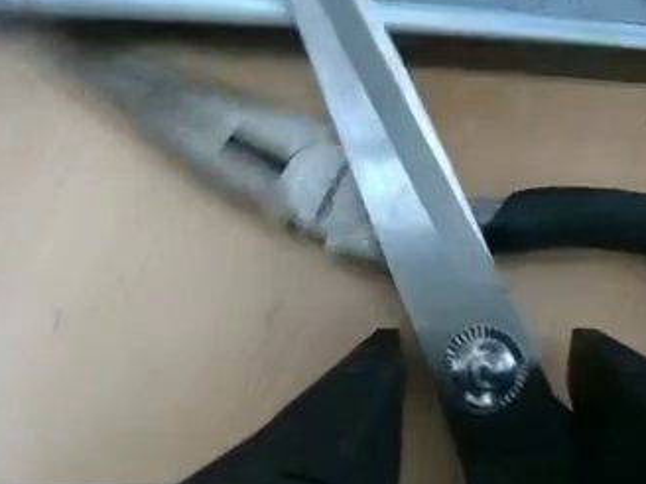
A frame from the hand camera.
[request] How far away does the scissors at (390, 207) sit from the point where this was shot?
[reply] 9.9 centimeters
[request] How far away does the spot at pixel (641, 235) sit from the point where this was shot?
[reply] 10.6 centimeters
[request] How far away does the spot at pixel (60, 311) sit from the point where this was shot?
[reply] 11.7 centimeters
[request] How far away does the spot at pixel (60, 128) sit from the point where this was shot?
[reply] 12.4 centimeters
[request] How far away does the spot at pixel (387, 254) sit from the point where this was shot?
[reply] 9.8 centimeters
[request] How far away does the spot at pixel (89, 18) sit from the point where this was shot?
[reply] 12.0 centimeters
